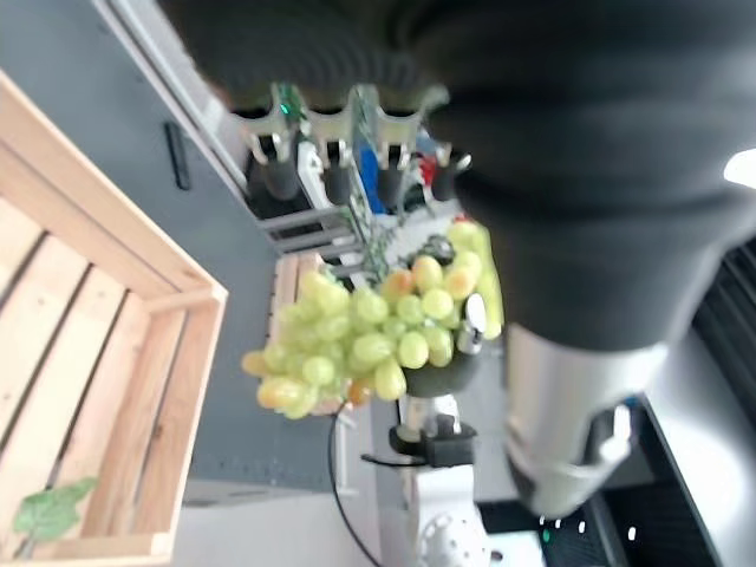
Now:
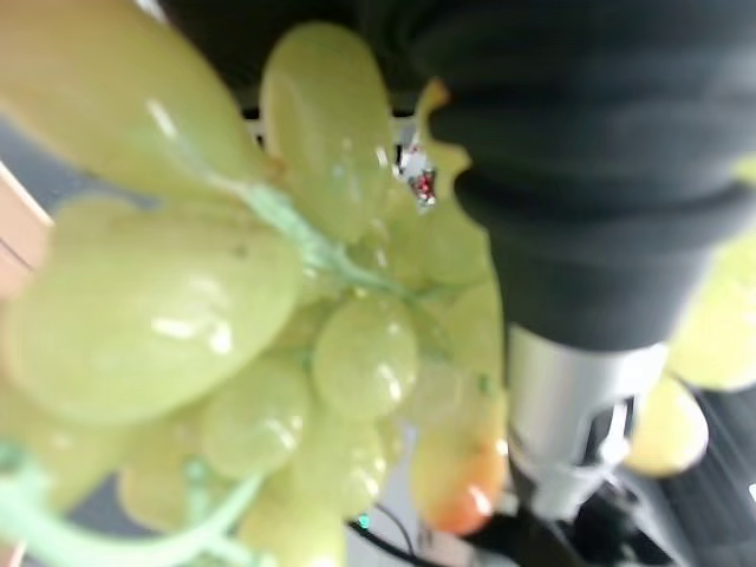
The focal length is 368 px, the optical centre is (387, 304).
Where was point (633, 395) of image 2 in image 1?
on the gripper
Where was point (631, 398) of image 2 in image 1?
on the gripper
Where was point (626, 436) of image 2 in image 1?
on the gripper
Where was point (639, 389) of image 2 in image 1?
on the gripper
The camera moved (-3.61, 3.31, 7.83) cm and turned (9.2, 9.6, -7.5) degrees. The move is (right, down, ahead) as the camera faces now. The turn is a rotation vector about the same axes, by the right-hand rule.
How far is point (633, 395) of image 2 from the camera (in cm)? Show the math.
Match in image 1: it moves with the camera, so can't triangulate
Depth ≈ 9.0 cm
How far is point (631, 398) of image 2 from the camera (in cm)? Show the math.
Match in image 1: it moves with the camera, so can't triangulate
Depth ≈ 9.1 cm
